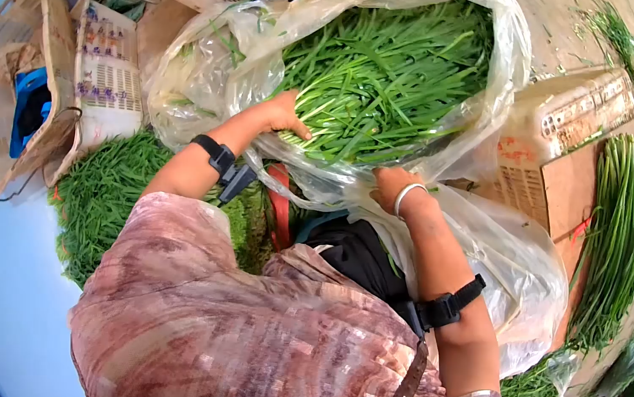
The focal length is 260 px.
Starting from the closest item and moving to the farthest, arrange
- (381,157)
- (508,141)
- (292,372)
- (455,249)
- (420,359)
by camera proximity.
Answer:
(292,372)
(420,359)
(455,249)
(508,141)
(381,157)

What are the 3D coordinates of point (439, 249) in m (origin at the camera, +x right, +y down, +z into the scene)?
(0.148, 0.064, 0.289)

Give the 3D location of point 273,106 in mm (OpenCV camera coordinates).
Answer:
(-73, -148, 402)

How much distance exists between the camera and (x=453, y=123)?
44.3 centimetres

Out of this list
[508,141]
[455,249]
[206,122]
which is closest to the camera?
[455,249]

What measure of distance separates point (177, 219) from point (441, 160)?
1.365 feet

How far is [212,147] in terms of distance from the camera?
1.094ft

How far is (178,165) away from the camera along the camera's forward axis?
0.295 m

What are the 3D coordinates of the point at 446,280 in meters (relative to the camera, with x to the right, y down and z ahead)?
(0.149, 0.098, 0.268)

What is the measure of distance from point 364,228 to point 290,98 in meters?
0.253

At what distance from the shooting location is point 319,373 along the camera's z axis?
0.471 ft

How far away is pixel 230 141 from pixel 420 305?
337 millimetres

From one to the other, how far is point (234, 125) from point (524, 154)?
481 mm

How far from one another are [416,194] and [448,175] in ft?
0.456

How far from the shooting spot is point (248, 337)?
0.137 meters

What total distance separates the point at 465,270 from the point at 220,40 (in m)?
0.899

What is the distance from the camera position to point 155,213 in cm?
20.8

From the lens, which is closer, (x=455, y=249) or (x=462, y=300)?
(x=462, y=300)

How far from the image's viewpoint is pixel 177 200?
0.246 metres

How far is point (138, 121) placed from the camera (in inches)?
30.54

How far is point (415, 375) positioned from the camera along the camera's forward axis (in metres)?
0.182

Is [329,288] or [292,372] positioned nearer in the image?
[292,372]

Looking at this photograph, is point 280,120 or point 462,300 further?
point 280,120
